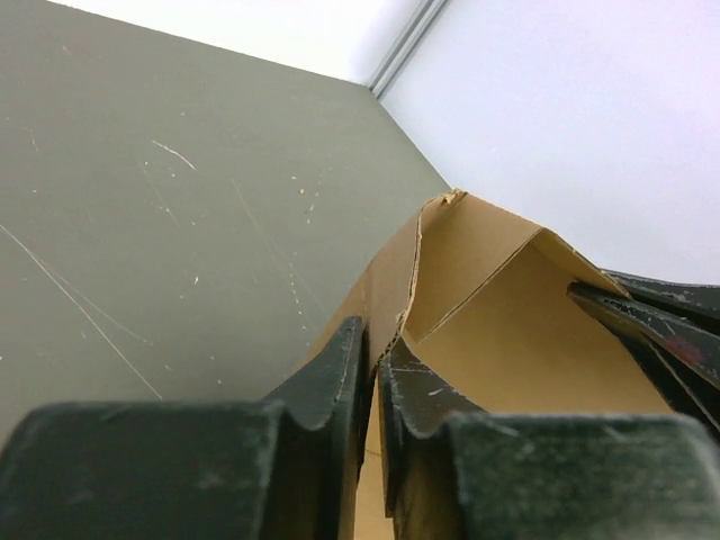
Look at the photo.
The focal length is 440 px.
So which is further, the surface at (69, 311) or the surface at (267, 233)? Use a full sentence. Of the surface at (69, 311) and the surface at (267, 233), the more distant from the viewpoint is the surface at (267, 233).
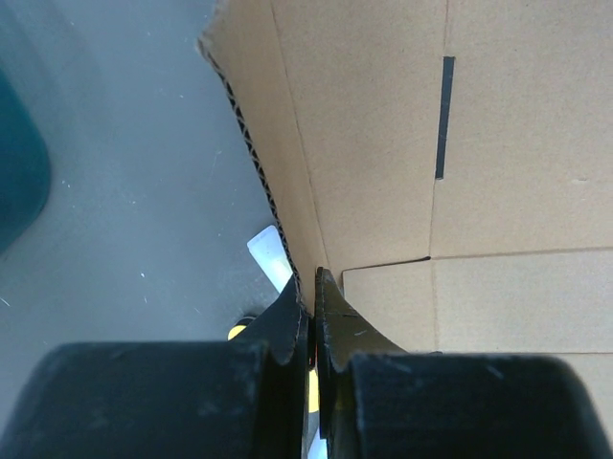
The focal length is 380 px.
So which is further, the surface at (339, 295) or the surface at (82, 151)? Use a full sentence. Of the surface at (339, 295) and the surface at (82, 151), the more distant from the viewpoint is the surface at (82, 151).
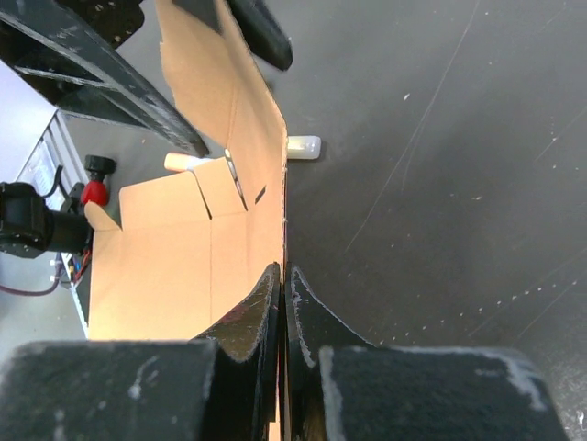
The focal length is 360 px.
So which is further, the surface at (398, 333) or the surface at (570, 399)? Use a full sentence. Of the surface at (398, 333) and the surface at (570, 399), the more distant from the viewpoint is the surface at (398, 333).
